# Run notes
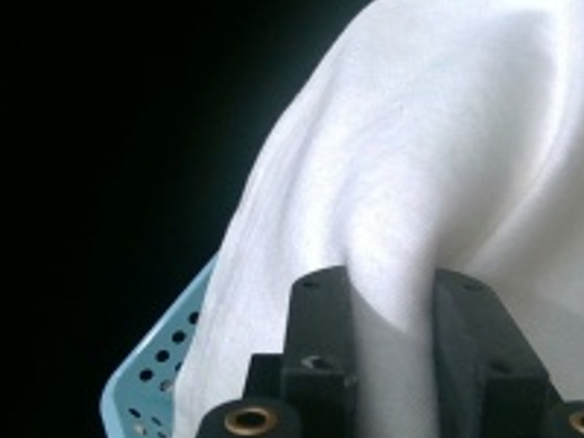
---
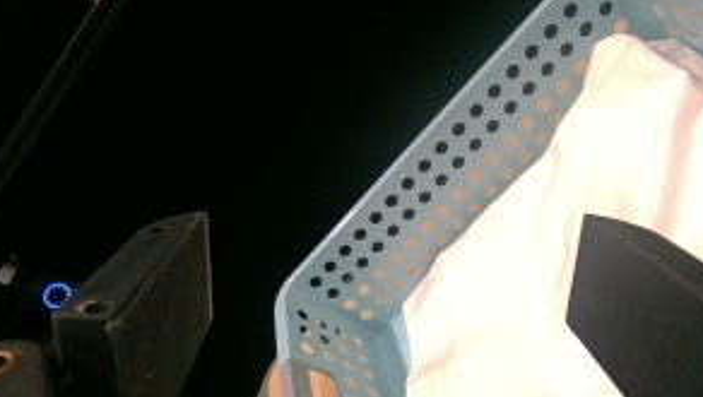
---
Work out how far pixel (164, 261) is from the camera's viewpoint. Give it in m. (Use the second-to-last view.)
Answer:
1.077 meters
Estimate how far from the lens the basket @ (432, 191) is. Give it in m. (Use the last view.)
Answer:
0.337 meters
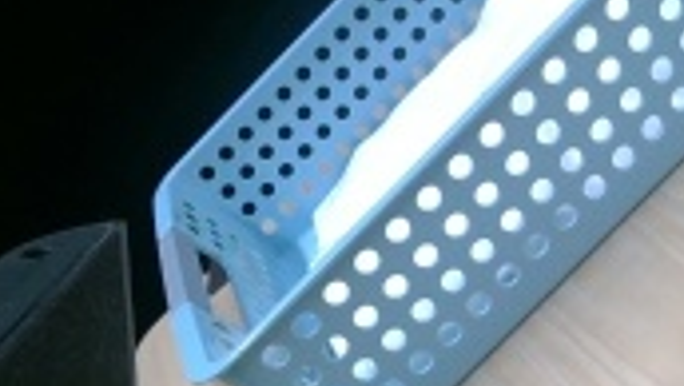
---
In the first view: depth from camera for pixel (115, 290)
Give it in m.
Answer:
1.070 meters
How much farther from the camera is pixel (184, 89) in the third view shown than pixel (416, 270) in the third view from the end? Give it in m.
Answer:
1.012 meters
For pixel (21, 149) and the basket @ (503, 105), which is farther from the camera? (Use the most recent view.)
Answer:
pixel (21, 149)
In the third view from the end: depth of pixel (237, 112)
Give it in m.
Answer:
1.008 meters
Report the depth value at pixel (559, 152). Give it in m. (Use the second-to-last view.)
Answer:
0.308 meters
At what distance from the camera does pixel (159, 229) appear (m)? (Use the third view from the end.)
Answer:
1.048 meters
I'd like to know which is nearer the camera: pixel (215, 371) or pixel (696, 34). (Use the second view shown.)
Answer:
pixel (696, 34)
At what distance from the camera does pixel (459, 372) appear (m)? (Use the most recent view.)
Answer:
0.326 meters
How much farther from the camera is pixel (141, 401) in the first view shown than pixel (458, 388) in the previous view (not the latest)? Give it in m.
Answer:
0.107 meters
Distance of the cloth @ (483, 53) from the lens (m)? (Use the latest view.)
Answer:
0.441 meters
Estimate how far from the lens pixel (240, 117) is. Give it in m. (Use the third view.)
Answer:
0.475 meters
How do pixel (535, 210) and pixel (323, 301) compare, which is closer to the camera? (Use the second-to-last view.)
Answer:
pixel (535, 210)
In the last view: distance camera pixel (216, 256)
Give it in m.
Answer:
0.433 meters
